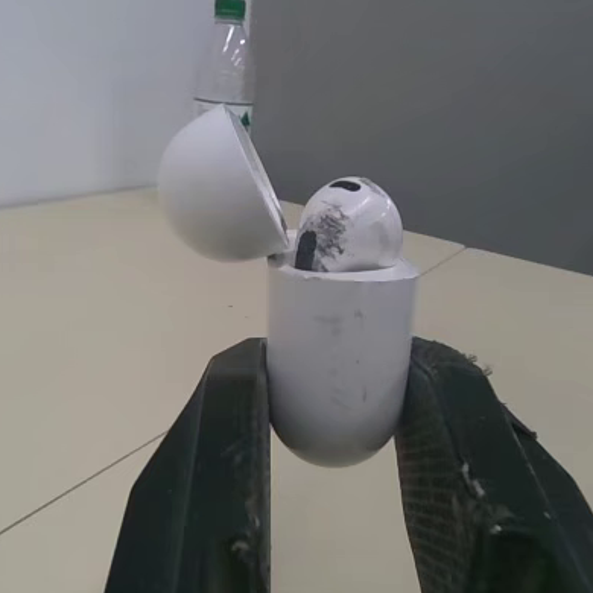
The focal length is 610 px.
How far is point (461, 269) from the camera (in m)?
0.582
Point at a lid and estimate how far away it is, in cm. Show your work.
Pixel: (218, 201)
Opposite edges: (184, 128), (246, 258)
Span in the image = √((246 − 184)² + (258 − 128)²) = 144 px
True span ≈ 1.9 cm
Distance = focal length × true span / span in the image = 610 × 1.9 / 144 = 8.0 cm
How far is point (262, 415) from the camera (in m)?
0.072
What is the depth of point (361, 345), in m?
0.076
